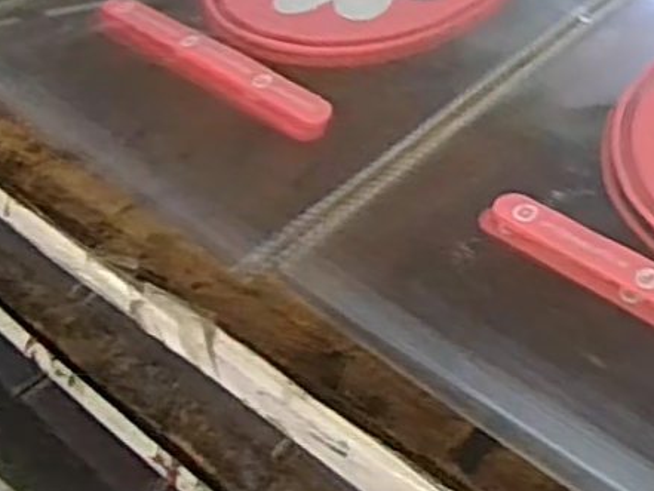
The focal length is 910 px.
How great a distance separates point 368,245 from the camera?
1.132 feet

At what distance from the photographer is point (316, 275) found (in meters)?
0.342

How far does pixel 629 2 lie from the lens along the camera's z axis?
40.9cm

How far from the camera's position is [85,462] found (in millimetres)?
1245

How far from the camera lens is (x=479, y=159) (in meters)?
0.359

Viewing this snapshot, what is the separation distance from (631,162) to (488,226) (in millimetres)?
63

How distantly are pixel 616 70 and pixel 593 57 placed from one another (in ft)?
0.046

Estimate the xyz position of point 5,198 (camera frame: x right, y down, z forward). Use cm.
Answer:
(-12.2, -2.0, 41.4)

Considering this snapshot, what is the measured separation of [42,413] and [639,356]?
1.184 meters

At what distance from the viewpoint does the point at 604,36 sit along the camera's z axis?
15.55 inches

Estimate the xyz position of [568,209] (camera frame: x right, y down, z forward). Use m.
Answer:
(0.092, -0.014, 0.333)

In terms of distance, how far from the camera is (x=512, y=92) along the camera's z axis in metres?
0.382

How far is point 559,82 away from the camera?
0.380 metres

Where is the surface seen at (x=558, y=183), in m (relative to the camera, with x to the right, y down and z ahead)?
(0.091, -0.024, 0.343)

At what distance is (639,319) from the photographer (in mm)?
287
